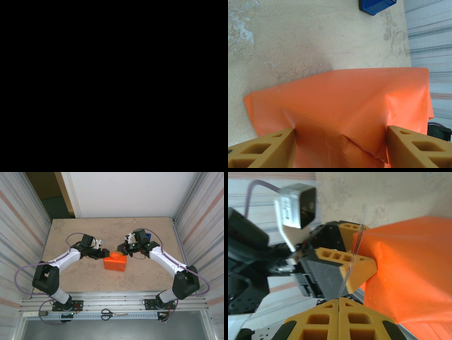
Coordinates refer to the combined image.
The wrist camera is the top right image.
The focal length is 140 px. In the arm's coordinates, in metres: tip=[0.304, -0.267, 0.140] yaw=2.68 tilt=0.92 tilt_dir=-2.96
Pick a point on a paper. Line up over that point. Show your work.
Paper: at (361, 101)
Going straight down, the gripper lands at: (339, 132)
Gap right in the image ≈ 0.002 m
Gap up in the image ≈ 0.022 m
Image right, in the arm's axes = (cos(yaw), sin(yaw)) = (cos(2.68), sin(2.68)) = (-0.895, 0.445)
Image up, in the arm's axes = (-sin(yaw), cos(yaw)) = (-0.445, -0.895)
Move = gap right · image right + gap up · image up = 0.002 · (-0.895, 0.445) + 0.022 · (-0.445, -0.895) = (-0.012, -0.019) m
New position = tip + move = (0.304, -0.267) + (-0.012, -0.019) = (0.292, -0.286) m
Distance to move = √((-0.012)² + (-0.019)²) = 0.022 m
Already lined up (within 0.02 m)? 0.022 ≥ 0.02, so no
